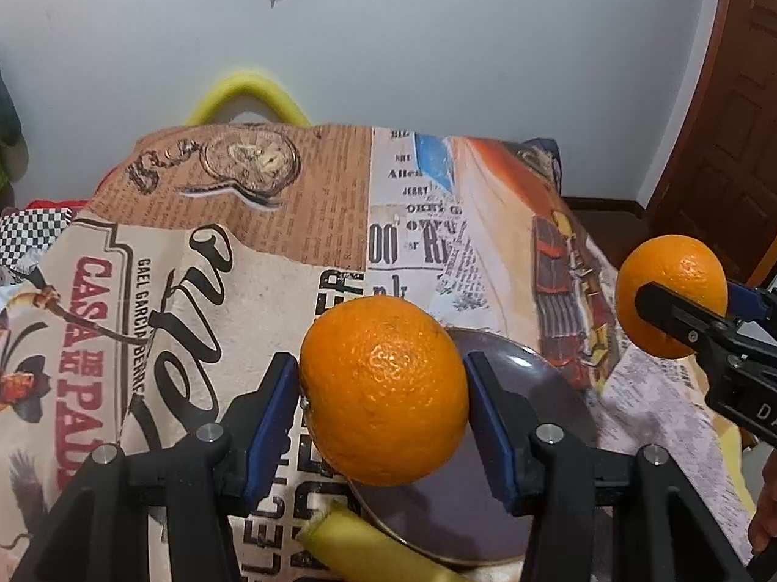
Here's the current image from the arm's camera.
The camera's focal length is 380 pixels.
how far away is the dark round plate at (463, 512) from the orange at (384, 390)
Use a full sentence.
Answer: Measured point to point, the orange and the dark round plate are 16.8 centimetres apart.
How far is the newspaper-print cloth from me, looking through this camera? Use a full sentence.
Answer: From where the picture was taken, the newspaper-print cloth is about 28.9 centimetres away.
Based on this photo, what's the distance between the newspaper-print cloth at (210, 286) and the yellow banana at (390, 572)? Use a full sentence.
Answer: The newspaper-print cloth and the yellow banana sit about 24.9 centimetres from each other.
